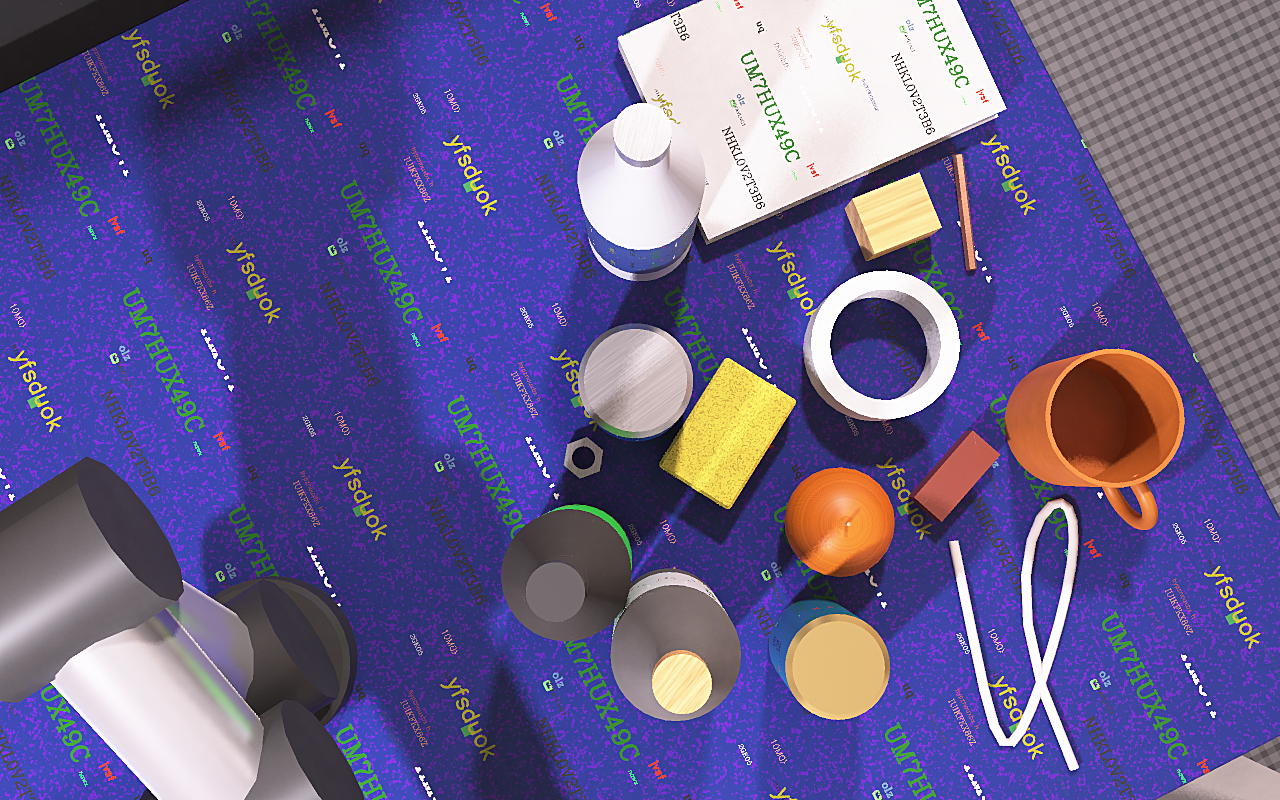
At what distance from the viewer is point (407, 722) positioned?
1.034 m

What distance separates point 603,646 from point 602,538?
21.9cm

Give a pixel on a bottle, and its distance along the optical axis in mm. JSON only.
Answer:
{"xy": [568, 572], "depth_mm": 740}

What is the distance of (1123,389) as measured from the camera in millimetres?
1029

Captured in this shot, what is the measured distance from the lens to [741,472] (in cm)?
100.6

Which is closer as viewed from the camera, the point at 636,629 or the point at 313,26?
the point at 636,629

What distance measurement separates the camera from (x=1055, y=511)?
1.043m

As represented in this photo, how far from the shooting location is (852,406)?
0.998 m

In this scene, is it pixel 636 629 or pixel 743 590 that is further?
pixel 743 590

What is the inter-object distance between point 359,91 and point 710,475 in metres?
0.375

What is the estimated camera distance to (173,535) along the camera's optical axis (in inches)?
40.96

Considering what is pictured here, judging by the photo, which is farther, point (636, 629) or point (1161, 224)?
point (1161, 224)

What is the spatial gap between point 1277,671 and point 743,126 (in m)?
0.540

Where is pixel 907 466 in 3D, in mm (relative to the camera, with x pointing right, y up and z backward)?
(191, -47, -1044)

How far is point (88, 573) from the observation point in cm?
72.3

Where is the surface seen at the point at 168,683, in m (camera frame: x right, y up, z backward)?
(-0.250, -0.150, -0.776)

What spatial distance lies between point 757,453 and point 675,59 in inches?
11.17

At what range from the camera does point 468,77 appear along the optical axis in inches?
41.60
